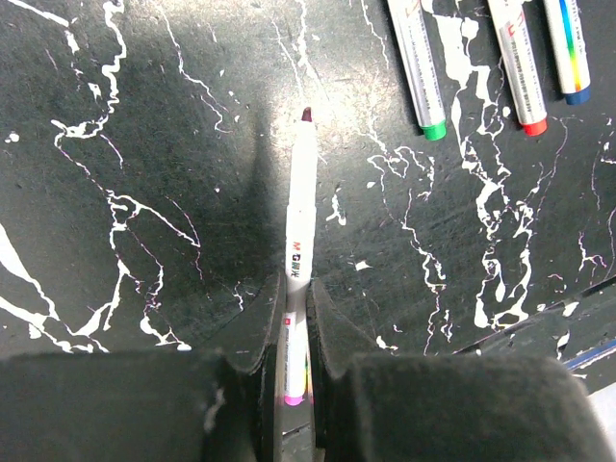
The camera is separated from the point at 88,177 by 0.14 meters.
The camera is separated from the point at 293,85 by 0.14 meters.
The camera is separated from the point at 415,116 by 0.16 meters.
The camera is separated from the point at 97,20 by 0.12 meters.
The camera is separated from the point at 351,206 by 0.17 meters.
The camera is separated from the point at 81,65 by 0.12 meters.
As the crow flies, the point at 415,116 to the point at 88,177 is 0.13 meters.
From the viewpoint of this photo, the point at 226,205 is 0.16 meters away.
